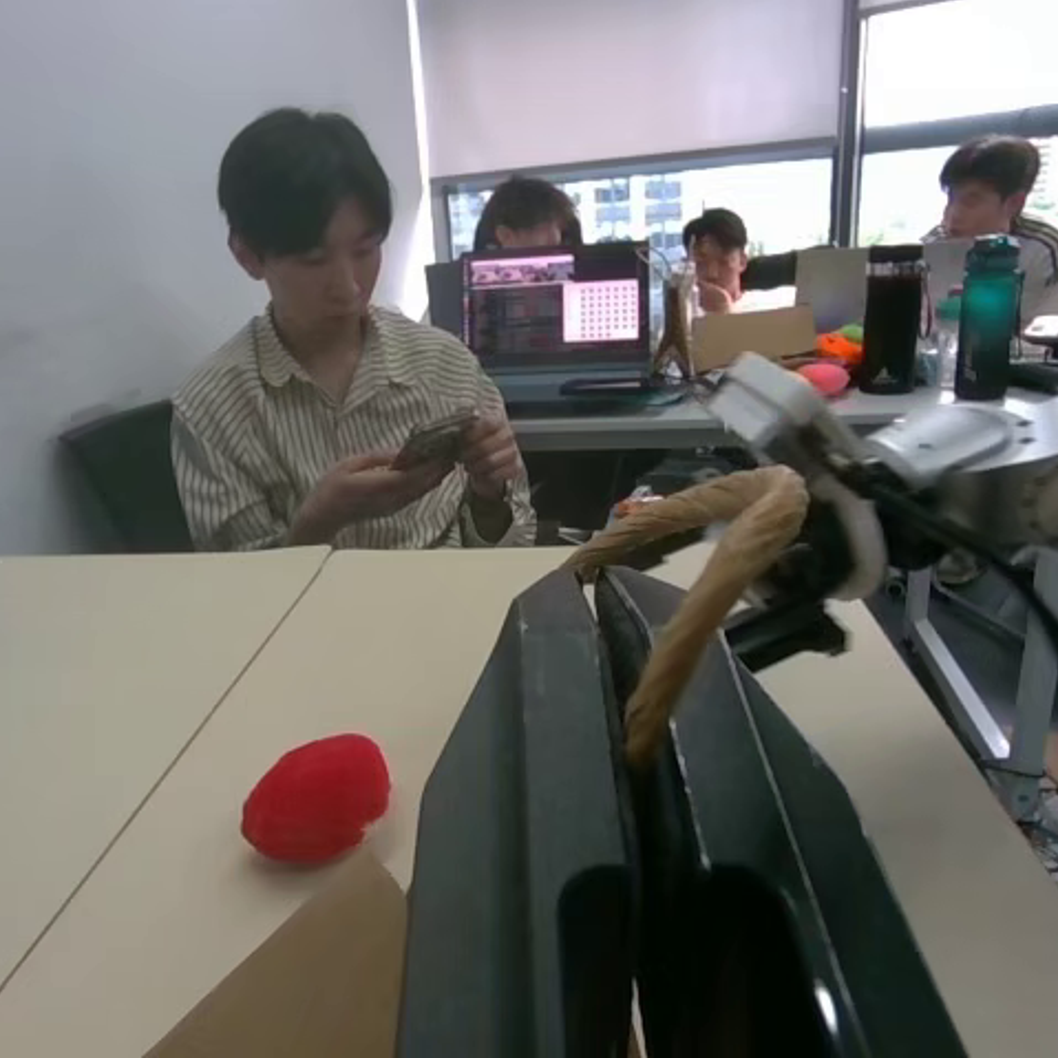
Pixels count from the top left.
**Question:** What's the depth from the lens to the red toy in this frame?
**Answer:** 41.2 centimetres, roughly.

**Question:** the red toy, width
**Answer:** 7.4 centimetres wide.

